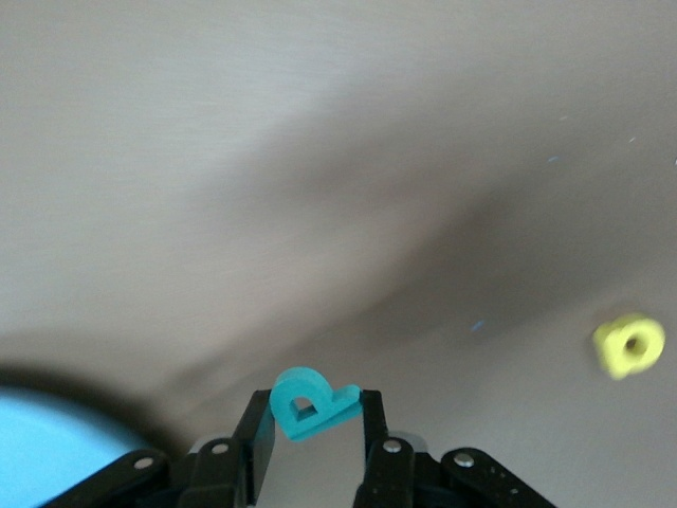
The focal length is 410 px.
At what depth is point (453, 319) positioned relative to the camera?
0.186 metres

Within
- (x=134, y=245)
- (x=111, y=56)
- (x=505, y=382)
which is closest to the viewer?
(x=111, y=56)

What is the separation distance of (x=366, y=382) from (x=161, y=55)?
0.162 meters

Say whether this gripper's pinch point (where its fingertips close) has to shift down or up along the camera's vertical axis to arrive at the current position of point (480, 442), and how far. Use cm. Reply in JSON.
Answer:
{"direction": "down", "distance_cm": 3.1}

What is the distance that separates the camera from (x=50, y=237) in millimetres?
173

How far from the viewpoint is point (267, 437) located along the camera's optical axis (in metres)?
0.151

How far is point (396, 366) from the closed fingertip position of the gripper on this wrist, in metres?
0.047

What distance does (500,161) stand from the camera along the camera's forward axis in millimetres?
168

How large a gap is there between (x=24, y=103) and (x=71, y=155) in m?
0.024

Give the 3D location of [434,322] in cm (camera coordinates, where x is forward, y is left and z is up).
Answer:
(18.7, -4.2, -2.9)

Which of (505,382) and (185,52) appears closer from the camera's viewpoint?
(185,52)

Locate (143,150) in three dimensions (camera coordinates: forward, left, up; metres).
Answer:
(0.163, 0.080, 0.043)

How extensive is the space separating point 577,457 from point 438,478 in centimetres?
14.5

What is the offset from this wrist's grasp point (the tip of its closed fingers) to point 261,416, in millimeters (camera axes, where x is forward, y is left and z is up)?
(-24, 17, 8)

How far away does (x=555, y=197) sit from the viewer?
172 millimetres

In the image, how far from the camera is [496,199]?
17.2 centimetres

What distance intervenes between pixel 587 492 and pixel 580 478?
0.035 feet

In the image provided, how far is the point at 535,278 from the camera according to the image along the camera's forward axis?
0.597 feet

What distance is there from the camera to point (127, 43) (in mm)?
152

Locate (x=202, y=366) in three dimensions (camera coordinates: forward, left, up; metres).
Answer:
(0.190, 0.065, -0.050)

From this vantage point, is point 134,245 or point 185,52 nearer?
point 185,52

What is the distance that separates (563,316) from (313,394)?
0.121 m

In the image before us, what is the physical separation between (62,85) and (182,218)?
66 millimetres

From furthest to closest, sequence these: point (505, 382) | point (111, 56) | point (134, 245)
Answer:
point (505, 382) → point (134, 245) → point (111, 56)

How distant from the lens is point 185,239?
17.4 centimetres

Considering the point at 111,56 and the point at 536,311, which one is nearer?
the point at 111,56

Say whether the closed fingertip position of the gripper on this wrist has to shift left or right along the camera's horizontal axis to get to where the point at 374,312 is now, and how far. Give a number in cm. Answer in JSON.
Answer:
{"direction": "right", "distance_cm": 2.5}
